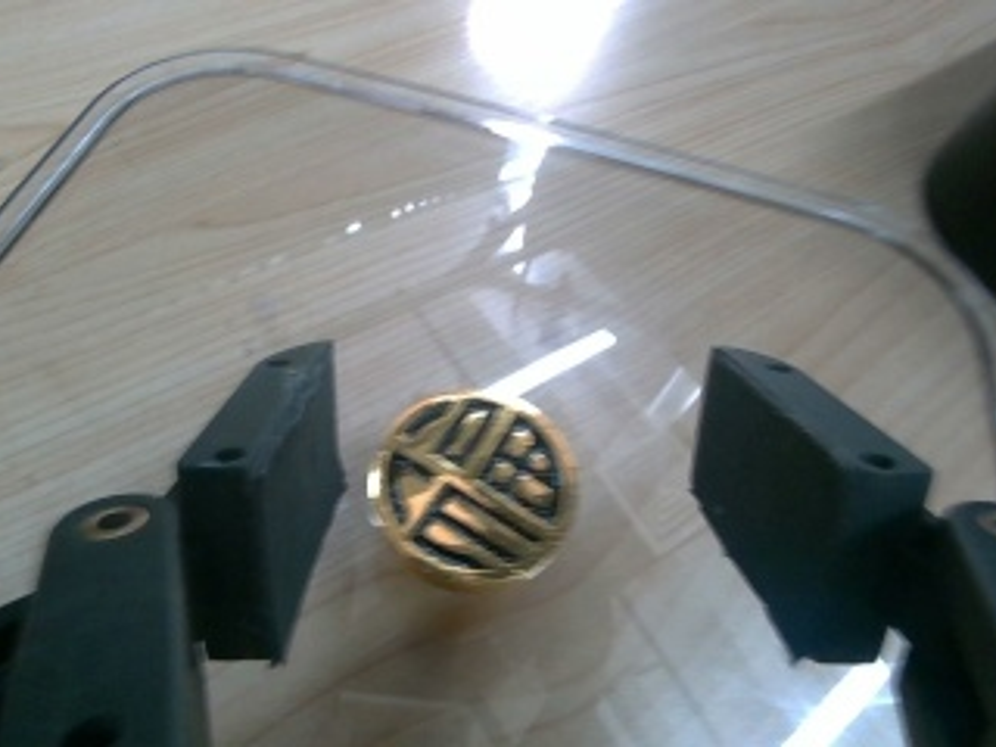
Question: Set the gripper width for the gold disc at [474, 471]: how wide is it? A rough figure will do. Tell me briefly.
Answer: 3 centimeters wide.

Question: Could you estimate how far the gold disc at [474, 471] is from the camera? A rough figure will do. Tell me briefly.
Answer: About 11 centimeters.

